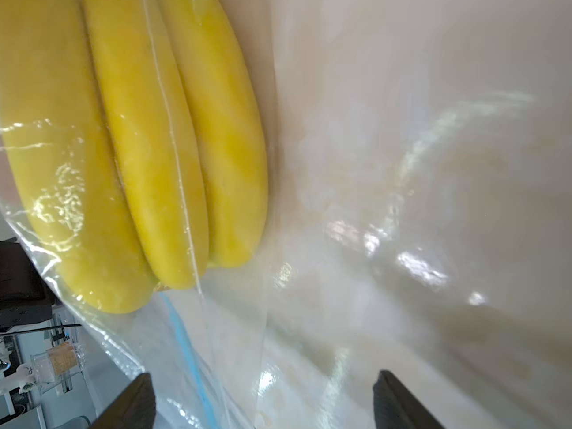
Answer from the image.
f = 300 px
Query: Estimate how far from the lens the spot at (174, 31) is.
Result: 0.110 m
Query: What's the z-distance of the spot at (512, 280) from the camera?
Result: 0.087 m
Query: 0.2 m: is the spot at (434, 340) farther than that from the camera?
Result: no
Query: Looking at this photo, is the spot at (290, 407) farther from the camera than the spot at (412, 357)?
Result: yes
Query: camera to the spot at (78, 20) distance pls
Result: 0.097 m
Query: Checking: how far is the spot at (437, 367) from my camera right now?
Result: 0.104 m
